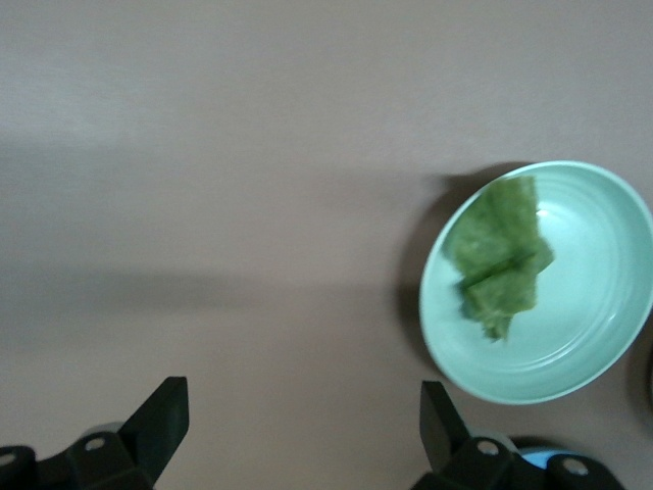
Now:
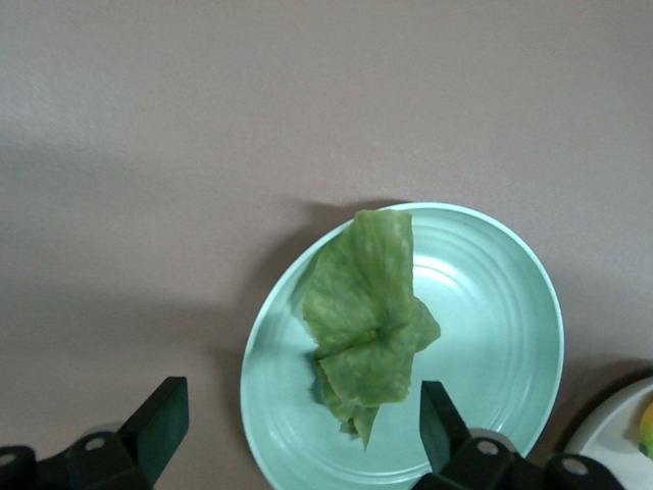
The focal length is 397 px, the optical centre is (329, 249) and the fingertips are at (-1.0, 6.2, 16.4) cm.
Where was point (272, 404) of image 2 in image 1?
[437, 322]
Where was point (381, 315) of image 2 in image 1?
[514, 249]
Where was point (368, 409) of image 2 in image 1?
[505, 318]
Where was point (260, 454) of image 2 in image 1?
[440, 357]
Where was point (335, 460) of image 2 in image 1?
[485, 358]
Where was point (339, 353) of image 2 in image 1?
[481, 281]
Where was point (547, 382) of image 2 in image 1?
[646, 284]
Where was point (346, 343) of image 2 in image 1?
[484, 273]
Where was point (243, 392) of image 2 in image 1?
[423, 315]
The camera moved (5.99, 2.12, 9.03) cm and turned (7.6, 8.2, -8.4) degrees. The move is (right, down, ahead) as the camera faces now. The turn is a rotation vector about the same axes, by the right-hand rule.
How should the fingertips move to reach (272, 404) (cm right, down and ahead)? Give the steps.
Same point in image 1: (437, 322)
Lens distortion: small
Corrected for the turn = (437, 322) rotated by (-7.6, -8.2, 8.4) degrees = (365, 387)
Disparity in x = 365 - 272 = 93 px
Pixels from centre = 365 - 329 = 36 px
Depth = (focal length * move right - pixels from centre * move ahead) / disparity = (397 * 5.99 - 36 * 9.03) / 93 = (2378.03 - 325.08) / 93 = 2052.95 / 93 = 22.1 cm
Right of the camera = (x - centre x) * depth / focal length = (272 - 329) * 22.1 / 397 = -3.2 cm
Down from the camera = (y - centre y) * depth / focal length = (404 - 249) * 22.1 / 397 = 8.6 cm
Offset = (right, down, depth) - fingertips = (-3.2, 8.6, 22.1) - (-1.0, 6.2, 16.4) = (-2.2, 2.4, 5.7) cm
Is that point where the fingertips would close? no
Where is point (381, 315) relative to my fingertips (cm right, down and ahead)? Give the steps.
Same point in image 1: (514, 249)
Lens distortion: small
Corrected for the turn = (514, 249) rotated by (-7.6, -8.2, 8.4) degrees = (445, 322)
Disparity in x = 445 - 381 = 64 px
Pixels from centre = 445 - 329 = 116 px
Depth = (focal length * move right - pixels from centre * move ahead) / disparity = (397 * 5.99 - 116 * 9.03) / 64 = (2378.03 - 1047.48) / 64 = 1330.55 / 64 = 20.8 cm
Right of the camera = (x - centre x) * depth / focal length = (381 - 329) * 20.8 / 397 = 2.7 cm
Down from the camera = (y - centre y) * depth / focal length = (315 - 249) * 20.8 / 397 = 3.5 cm
Offset = (right, down, depth) - fingertips = (2.7, 3.5, 20.8) - (-1.0, 6.2, 16.4) = (3.7, -2.7, 4.4) cm
Is that point where the fingertips would close? no
